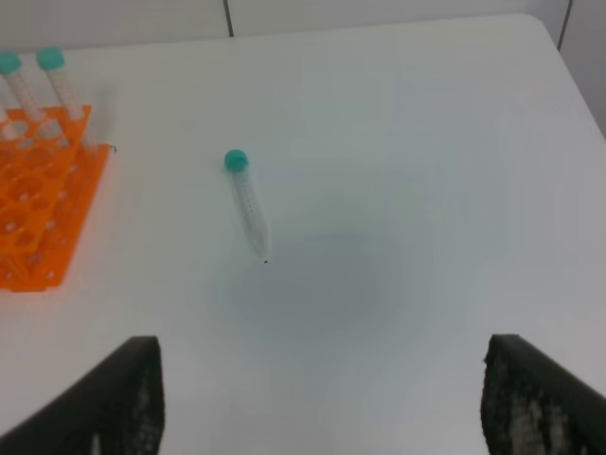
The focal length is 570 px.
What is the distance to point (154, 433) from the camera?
11.4 cm

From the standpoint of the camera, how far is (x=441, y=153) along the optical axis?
0.531 meters

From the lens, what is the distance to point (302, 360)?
0.401m

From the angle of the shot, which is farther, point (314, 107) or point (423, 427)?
point (314, 107)

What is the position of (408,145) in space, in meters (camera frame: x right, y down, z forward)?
(0.102, -0.081, 0.541)

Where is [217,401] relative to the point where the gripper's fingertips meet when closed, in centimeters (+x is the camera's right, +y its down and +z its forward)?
(-6.1, 8.4, 26.6)

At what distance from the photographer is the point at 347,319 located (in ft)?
1.379

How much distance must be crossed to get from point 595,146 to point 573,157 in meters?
0.027

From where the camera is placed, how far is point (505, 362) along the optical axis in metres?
0.108

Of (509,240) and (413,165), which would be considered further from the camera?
(413,165)

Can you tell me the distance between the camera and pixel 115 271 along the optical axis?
18.28 inches

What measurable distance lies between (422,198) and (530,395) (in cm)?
40.6

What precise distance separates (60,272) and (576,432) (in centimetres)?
44.0

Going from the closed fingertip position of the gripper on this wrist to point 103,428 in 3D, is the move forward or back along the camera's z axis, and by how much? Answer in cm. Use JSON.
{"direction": "back", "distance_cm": 3.1}

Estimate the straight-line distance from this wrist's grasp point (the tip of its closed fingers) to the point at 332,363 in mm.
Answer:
286

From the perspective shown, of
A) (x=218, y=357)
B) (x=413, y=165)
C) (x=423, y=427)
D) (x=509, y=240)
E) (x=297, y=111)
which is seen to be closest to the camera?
(x=423, y=427)

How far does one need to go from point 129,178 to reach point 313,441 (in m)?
0.302

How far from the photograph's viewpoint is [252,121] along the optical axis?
0.580 metres

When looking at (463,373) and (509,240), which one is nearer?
(463,373)

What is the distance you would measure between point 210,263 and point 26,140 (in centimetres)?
19.5

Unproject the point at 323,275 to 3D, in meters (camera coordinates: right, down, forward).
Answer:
(0.017, 0.035, 0.448)

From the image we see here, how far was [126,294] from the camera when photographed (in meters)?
0.449

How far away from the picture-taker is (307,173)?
0.525 m

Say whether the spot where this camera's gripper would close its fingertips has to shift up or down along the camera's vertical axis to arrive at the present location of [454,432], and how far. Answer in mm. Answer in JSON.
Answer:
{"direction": "down", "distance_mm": 96}

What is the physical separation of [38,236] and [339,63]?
1.212 ft

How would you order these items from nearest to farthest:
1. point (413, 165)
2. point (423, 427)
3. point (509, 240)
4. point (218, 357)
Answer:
point (423, 427), point (218, 357), point (509, 240), point (413, 165)

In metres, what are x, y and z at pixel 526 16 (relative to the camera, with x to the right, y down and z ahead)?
(0.264, -0.250, 0.674)
